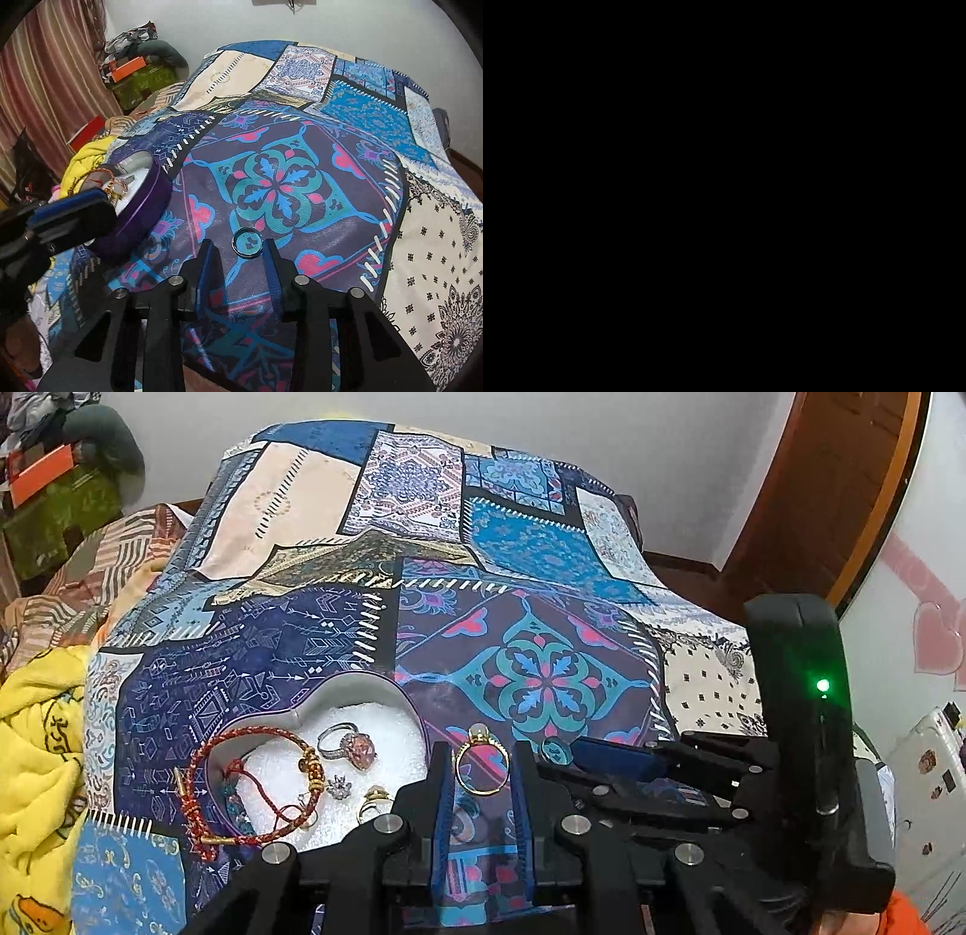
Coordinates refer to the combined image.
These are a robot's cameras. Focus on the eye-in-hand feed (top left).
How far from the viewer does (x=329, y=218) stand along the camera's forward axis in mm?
110

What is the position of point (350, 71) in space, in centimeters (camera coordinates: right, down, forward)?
(32.2, -36.0, 35.3)

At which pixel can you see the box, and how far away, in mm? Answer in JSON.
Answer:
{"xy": [145, 193], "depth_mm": 129}

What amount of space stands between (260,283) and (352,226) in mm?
70

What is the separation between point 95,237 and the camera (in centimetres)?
7.4

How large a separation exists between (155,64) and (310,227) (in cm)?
166.5

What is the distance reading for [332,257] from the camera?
0.102 meters

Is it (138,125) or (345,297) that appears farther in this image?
(138,125)

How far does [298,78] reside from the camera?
38.0 centimetres

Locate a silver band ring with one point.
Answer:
[247,242]

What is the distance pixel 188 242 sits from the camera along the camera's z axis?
129mm

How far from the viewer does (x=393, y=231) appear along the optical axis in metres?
0.100

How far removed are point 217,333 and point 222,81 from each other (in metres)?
0.512

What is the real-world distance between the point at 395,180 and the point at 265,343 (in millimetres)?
151

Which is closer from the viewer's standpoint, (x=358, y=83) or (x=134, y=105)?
(x=358, y=83)

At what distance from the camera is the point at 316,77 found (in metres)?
0.371

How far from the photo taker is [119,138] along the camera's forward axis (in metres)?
0.331

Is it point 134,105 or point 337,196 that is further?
point 134,105

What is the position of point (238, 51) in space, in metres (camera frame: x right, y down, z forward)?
(0.009, -0.463, 0.447)
